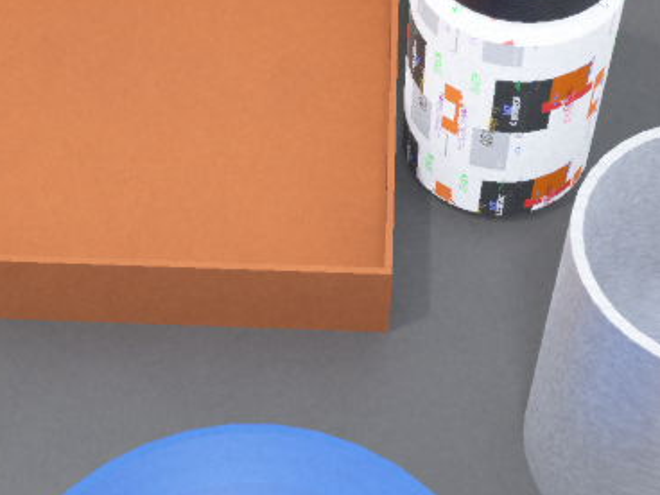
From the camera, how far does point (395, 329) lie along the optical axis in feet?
1.57

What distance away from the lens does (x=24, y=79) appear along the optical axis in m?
0.54

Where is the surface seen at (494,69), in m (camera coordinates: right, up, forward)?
(0.050, 0.054, 0.435)

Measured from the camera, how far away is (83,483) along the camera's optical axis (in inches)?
16.57

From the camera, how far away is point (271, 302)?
0.47 meters

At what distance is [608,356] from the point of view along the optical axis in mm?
359

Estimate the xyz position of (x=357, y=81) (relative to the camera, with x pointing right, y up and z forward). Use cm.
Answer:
(1.0, 6.2, 53.5)

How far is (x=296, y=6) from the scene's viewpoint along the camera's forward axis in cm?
55.6

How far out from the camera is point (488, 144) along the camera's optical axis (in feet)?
1.53

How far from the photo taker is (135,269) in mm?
452

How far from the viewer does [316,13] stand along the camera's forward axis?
55.4cm
